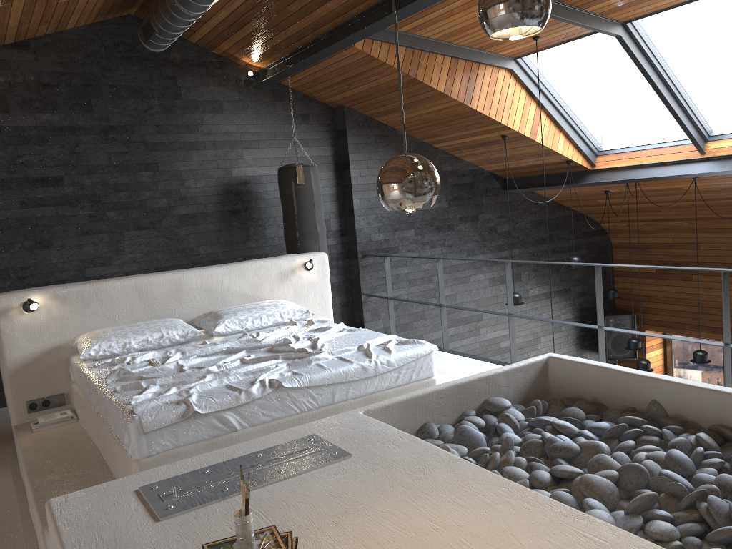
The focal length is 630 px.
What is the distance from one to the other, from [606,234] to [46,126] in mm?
7786

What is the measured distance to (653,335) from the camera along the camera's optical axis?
172 inches

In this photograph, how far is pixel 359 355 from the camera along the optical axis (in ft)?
12.2

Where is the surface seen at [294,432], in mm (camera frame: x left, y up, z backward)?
(299, -672, -2668)

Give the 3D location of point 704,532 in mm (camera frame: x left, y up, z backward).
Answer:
(-1081, -827, -2024)

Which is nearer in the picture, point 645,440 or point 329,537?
point 329,537

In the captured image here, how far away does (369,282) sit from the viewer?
7.49 m

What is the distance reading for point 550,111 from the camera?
6.98m

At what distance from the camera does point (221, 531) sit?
1.90 m

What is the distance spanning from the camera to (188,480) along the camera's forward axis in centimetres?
227

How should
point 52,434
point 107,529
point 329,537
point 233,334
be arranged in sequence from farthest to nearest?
point 233,334 → point 52,434 → point 107,529 → point 329,537

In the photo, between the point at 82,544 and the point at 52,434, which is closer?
the point at 82,544

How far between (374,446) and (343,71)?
4650 millimetres

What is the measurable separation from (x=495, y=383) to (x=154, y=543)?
1.95 meters

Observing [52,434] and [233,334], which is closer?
[52,434]

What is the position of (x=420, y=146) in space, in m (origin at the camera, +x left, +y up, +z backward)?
(-0.67, 1.56, -7.80)

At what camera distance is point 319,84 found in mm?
6746

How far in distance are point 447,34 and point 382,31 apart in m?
0.63

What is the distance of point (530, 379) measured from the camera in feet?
11.3

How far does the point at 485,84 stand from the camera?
21.3 ft

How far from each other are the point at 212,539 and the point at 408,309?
604 centimetres

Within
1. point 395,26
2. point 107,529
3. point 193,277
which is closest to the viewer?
point 395,26

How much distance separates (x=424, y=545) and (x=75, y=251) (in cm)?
513
